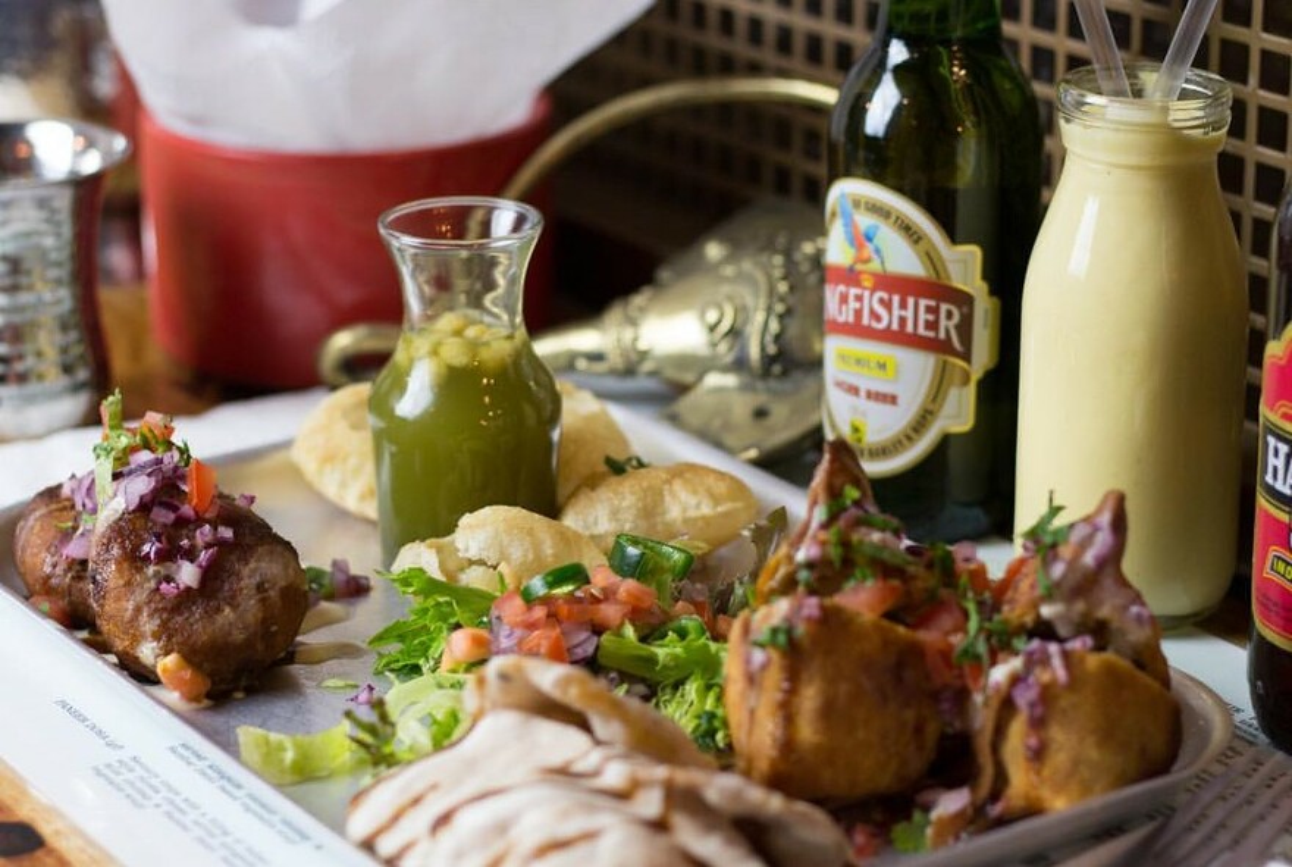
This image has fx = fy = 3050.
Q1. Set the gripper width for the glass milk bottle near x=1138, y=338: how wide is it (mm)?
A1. 56 mm

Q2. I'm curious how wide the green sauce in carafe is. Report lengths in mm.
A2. 53 mm

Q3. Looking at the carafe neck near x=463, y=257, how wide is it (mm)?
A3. 38 mm

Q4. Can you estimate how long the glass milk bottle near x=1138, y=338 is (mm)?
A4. 140 mm

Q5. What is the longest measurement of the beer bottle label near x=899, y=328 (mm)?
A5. 77 mm

